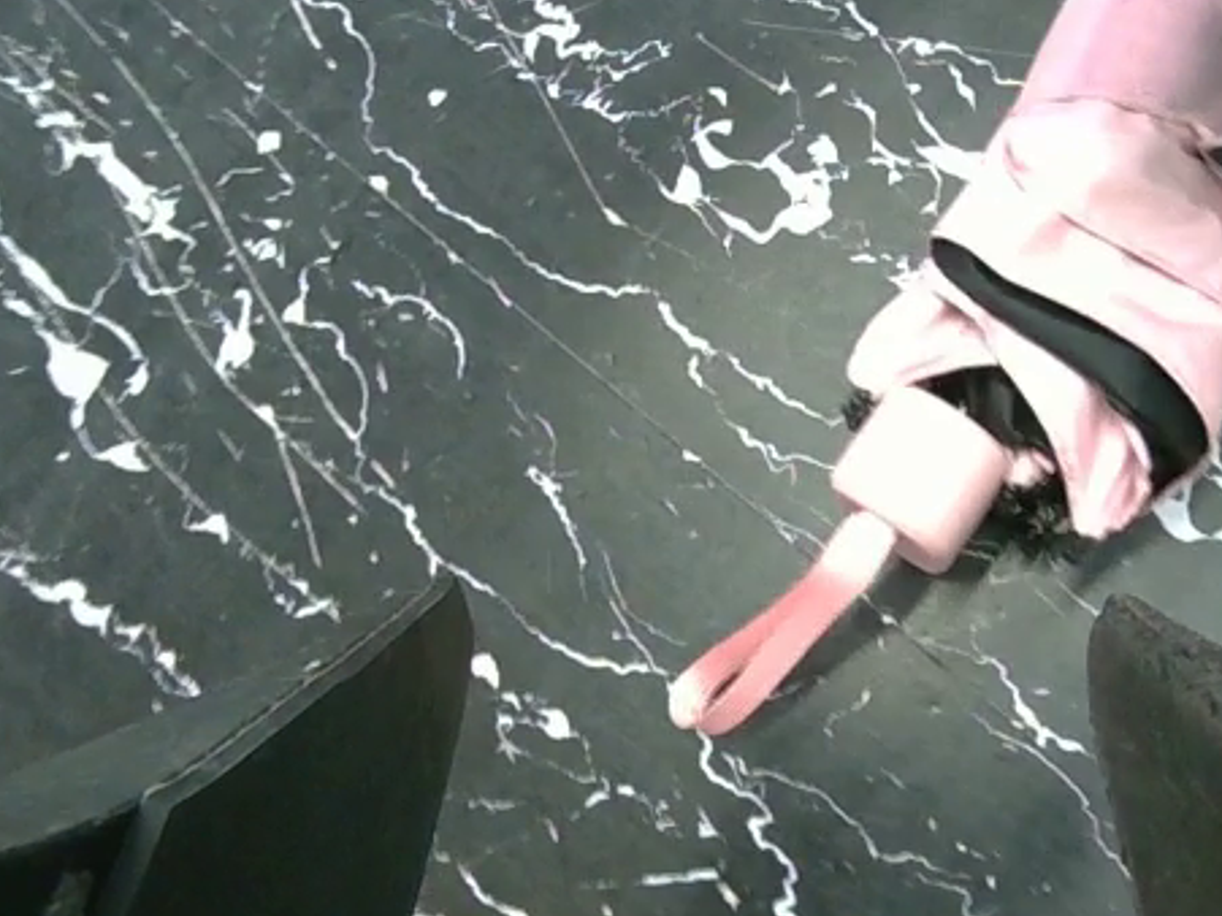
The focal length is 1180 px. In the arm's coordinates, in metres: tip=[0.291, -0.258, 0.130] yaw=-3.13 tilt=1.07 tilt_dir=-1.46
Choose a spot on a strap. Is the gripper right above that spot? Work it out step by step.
Strap: at (724, 687)
Going straight down, the gripper lands at: (869, 649)
Error right in the image: about -0.029 m
Error up in the image: about -0.008 m
Image right, in the arm's axes = (cos(yaw), sin(yaw)) = (cos(-3.13), sin(-3.13)) = (-1.000, -0.012)
Image up, in the arm's axes = (-sin(yaw), cos(yaw)) = (0.012, -1.000)
Move = error right * image right + error up * image up = -0.029 * (-1.000, -0.012) + (-0.008) * (0.012, -1.000) = (0.029, 0.008) m
New position = tip + move = (0.291, -0.258) + (0.029, 0.008) = (0.320, -0.250) m
Distance to move = sqrt(0.029^2 + 0.008^2) = 0.030 m
Lined up (within 0.02 m)? 0.030 >= 0.02, so no
